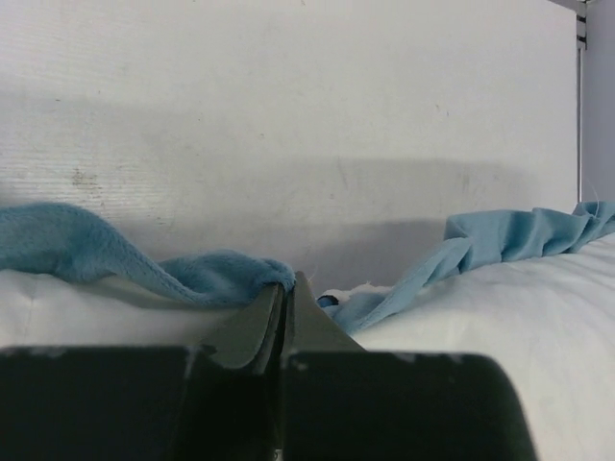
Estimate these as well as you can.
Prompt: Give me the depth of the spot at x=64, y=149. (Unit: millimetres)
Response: 258 mm

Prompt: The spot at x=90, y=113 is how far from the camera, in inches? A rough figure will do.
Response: 10 in

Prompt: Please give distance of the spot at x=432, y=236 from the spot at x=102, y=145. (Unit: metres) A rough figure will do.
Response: 0.33 m

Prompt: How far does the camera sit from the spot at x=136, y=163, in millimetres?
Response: 278 mm

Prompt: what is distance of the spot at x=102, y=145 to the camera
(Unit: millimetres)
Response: 268 mm

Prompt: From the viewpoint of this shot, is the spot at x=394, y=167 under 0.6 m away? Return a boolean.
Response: True

